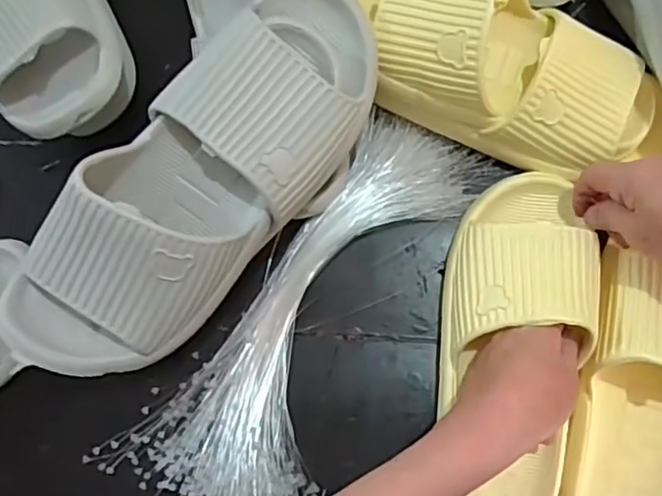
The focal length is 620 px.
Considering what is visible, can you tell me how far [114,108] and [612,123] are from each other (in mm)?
390

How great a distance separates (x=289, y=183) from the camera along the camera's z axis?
1.350 ft

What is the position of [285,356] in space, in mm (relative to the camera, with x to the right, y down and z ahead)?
(-33, 81, 460)

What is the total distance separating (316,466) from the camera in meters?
0.446

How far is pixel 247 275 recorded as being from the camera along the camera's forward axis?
0.478 m

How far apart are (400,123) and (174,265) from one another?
8.53 inches

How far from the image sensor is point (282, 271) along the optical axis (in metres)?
0.474

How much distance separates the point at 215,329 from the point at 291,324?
0.189ft

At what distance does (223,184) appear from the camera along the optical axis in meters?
0.430

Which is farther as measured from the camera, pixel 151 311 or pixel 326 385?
pixel 326 385

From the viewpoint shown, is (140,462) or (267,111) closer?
(267,111)

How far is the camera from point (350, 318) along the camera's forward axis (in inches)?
18.49

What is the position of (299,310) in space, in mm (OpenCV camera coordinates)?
(-23, 48, 468)

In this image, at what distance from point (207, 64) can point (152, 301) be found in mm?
155

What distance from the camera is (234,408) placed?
442 millimetres

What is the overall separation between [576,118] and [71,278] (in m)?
0.360

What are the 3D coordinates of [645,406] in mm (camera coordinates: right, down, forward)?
(227, 114, 422)

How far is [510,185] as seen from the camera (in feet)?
1.522

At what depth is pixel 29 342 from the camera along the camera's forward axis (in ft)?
1.360
